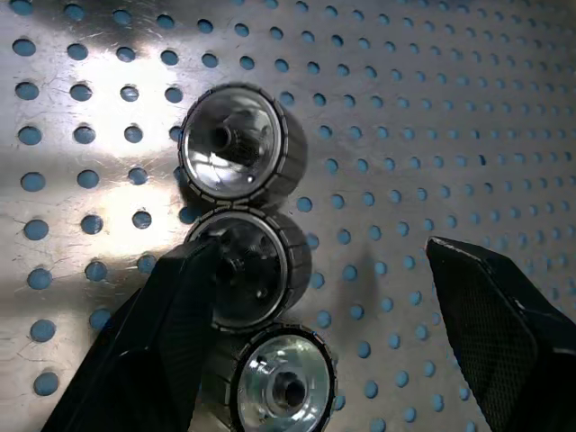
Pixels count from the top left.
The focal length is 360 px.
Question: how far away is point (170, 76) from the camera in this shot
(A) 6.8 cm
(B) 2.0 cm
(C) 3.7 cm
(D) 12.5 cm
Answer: (D) 12.5 cm

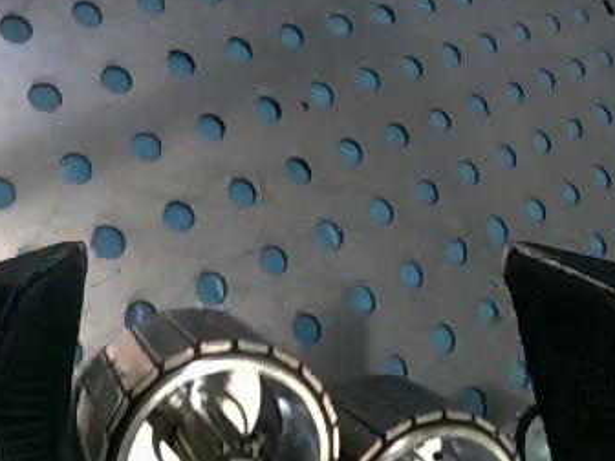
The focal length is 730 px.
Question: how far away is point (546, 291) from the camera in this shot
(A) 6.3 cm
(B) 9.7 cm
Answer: (B) 9.7 cm

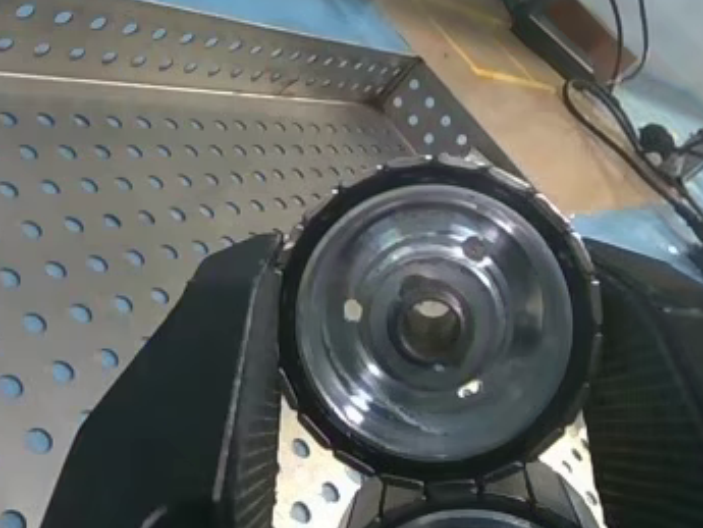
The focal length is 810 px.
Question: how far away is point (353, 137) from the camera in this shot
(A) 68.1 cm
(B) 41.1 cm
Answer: (B) 41.1 cm

